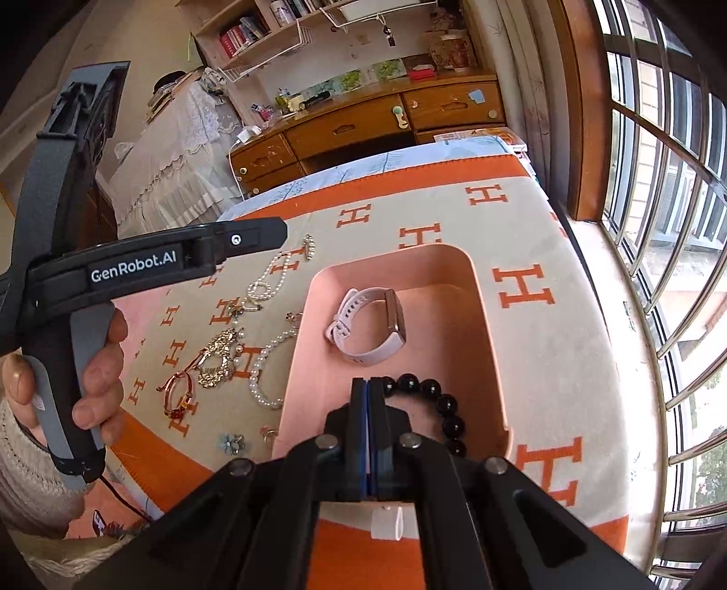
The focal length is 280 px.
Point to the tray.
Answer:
(472, 283)

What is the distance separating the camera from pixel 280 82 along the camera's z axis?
3.648 feet

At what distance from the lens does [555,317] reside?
177 mm

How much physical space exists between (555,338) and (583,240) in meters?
0.705

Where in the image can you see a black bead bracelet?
(439, 402)

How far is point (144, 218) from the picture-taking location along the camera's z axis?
53.28 inches

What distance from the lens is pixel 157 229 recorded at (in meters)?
1.387

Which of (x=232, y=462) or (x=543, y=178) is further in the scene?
(x=543, y=178)

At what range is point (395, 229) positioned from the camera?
1.014 feet

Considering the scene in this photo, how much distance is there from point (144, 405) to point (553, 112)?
121.5 centimetres

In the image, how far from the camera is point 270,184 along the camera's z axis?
3.768ft

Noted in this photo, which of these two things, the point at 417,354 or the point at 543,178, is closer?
the point at 417,354

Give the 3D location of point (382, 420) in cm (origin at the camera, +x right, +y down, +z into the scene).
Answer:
(0.6, 3.6, 8.9)

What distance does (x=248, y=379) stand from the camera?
0.252 meters

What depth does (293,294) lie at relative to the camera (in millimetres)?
304

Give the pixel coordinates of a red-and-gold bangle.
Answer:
(177, 392)

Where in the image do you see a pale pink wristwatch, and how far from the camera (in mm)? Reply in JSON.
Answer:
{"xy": [370, 325], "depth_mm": 234}

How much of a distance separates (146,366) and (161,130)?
5.159 feet

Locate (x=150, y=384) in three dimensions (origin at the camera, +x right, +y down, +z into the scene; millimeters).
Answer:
(-321, 108, 316)

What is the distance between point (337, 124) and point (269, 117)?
0.636 m

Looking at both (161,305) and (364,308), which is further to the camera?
(161,305)
